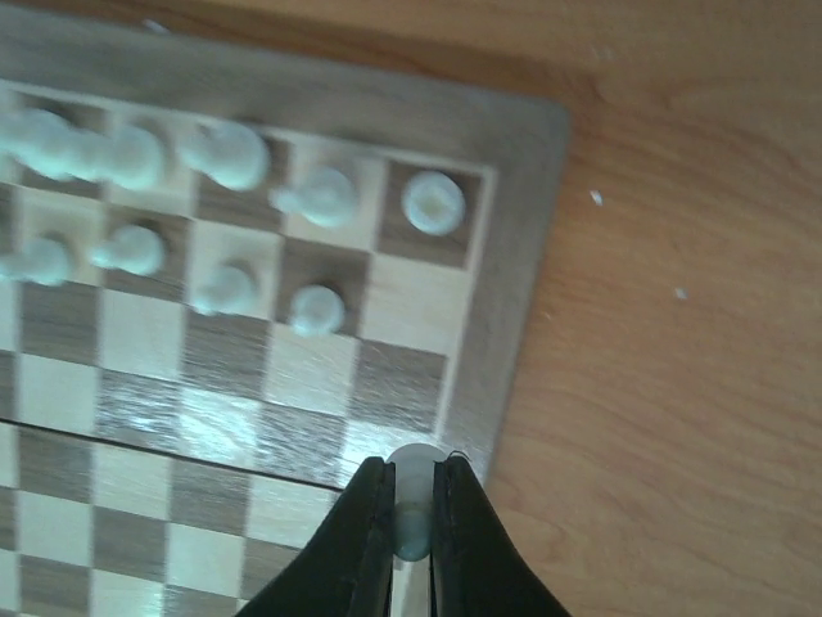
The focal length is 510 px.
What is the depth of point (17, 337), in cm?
18.0
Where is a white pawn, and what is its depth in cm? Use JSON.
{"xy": [135, 250], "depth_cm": 15.9}
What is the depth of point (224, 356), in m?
0.176
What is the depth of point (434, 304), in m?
0.167
